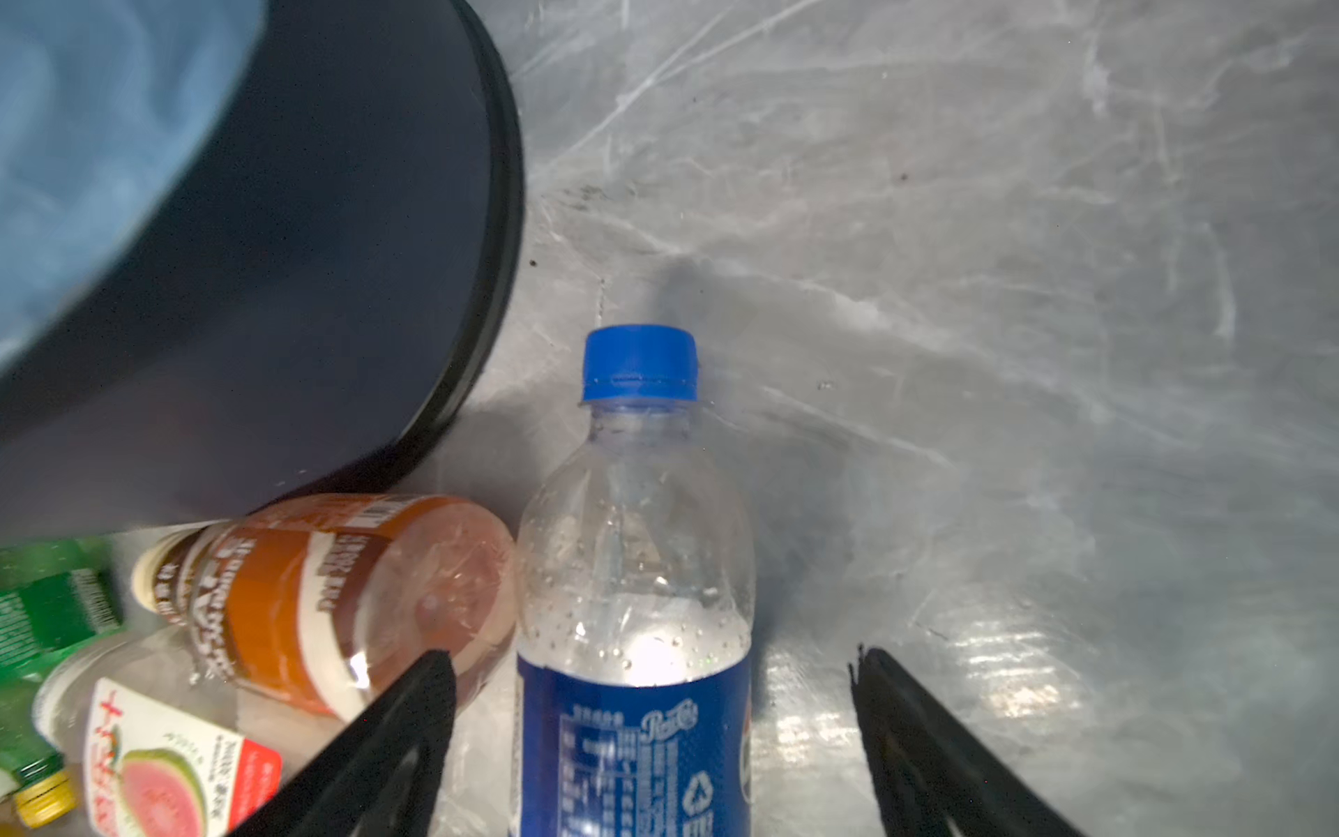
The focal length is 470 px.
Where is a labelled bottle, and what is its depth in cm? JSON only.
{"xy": [634, 545], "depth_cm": 10.5}
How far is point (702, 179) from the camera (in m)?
0.153
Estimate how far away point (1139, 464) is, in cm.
11.5
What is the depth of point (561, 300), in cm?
16.7
